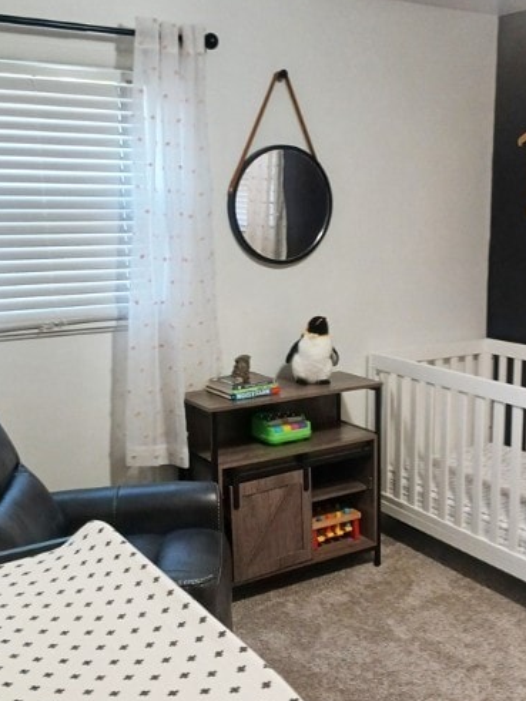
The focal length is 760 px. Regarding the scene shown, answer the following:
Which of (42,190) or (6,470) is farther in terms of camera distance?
(42,190)

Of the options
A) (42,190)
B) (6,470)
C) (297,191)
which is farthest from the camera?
(297,191)

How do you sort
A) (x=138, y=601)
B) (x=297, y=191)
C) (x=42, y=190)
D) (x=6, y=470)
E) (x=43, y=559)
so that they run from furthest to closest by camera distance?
1. (x=297, y=191)
2. (x=42, y=190)
3. (x=6, y=470)
4. (x=43, y=559)
5. (x=138, y=601)

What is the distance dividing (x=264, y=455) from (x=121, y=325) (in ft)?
2.45

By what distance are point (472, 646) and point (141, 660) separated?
182 cm

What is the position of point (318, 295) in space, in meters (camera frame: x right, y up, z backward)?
(0.25, 0.25, -3.41)

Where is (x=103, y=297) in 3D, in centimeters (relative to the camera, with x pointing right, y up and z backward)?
(-61, 21, -293)

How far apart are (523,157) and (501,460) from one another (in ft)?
5.07

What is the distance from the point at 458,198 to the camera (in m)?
3.73

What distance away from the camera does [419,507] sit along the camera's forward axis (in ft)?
10.7

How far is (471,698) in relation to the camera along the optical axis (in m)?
2.27

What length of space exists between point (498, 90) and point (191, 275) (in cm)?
191

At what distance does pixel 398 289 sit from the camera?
3.63 metres

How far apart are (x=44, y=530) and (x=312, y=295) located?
1625 mm

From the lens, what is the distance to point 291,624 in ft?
8.92

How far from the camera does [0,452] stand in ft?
7.51

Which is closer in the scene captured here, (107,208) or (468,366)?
(107,208)

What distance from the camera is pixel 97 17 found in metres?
2.77

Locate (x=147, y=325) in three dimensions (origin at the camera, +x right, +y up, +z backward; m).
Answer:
(-0.43, 0.09, -2.86)

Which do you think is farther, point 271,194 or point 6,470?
point 271,194

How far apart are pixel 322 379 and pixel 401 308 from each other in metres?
0.72

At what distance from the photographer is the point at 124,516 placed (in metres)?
2.44

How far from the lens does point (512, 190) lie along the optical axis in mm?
3706
